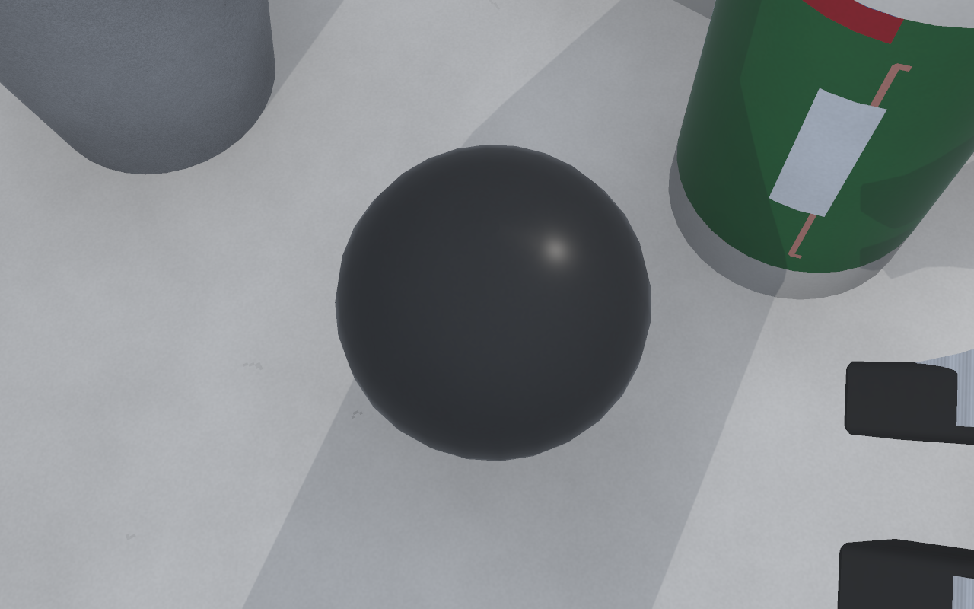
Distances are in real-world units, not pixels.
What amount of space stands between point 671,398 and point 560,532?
42mm

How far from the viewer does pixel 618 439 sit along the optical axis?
0.231 meters

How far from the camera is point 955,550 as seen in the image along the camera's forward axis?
4.81 inches

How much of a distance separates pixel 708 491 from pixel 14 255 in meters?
0.185

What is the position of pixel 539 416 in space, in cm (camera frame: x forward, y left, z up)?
(18.6, -1.0, -2.1)

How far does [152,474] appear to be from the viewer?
0.230 meters

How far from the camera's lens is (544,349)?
0.587ft

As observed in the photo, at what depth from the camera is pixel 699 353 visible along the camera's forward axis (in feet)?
0.787

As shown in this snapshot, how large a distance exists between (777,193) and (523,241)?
0.207 ft

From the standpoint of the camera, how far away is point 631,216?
25.6 centimetres

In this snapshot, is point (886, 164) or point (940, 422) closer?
point (940, 422)

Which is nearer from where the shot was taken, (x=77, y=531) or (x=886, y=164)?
(x=886, y=164)

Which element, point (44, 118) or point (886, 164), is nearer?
point (886, 164)

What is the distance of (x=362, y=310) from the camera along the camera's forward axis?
0.618ft

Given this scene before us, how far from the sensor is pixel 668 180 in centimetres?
26.1

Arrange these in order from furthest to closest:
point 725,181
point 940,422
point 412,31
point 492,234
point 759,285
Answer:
point 412,31, point 759,285, point 725,181, point 492,234, point 940,422

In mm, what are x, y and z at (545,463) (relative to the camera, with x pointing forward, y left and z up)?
(229, -14, -37)

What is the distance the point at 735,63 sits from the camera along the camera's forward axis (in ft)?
0.630

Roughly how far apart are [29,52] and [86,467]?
0.095 metres

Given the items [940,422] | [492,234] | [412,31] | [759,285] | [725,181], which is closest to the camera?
[940,422]

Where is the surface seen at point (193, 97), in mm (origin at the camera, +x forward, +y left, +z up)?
(238, 71, 50)

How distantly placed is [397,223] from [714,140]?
0.075 meters

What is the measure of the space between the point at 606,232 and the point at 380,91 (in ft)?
0.364
